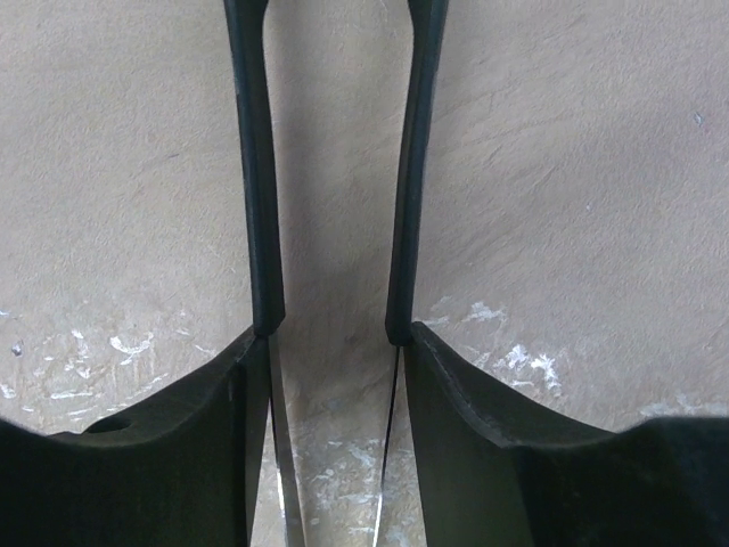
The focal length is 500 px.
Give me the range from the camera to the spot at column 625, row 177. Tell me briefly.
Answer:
Roughly 15.2 centimeters from the viewpoint.
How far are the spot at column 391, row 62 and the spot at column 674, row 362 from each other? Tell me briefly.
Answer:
12.8 centimeters or so.
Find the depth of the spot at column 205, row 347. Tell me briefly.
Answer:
Looks like 15.3 centimeters.
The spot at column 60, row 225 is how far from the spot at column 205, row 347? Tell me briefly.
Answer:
approx 5.8 centimeters
